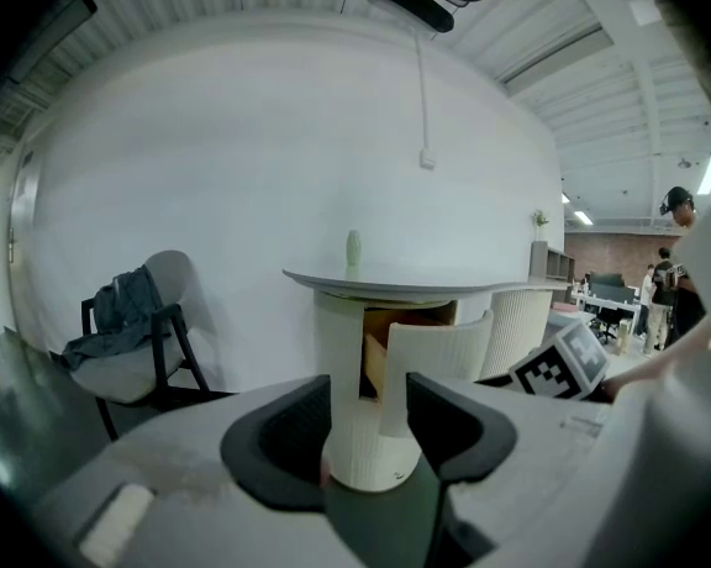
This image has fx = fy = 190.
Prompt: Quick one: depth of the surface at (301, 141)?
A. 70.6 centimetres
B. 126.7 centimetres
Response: A. 70.6 centimetres

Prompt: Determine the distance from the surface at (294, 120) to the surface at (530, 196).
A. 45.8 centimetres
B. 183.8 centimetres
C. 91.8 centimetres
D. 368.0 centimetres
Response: B. 183.8 centimetres

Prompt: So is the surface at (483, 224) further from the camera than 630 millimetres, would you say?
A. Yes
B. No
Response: A. Yes

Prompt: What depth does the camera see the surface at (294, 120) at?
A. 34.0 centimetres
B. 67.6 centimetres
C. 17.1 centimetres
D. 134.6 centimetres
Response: B. 67.6 centimetres

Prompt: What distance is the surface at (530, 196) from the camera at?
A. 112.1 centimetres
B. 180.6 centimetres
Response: A. 112.1 centimetres

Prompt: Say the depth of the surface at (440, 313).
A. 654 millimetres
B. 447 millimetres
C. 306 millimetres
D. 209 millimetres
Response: B. 447 millimetres

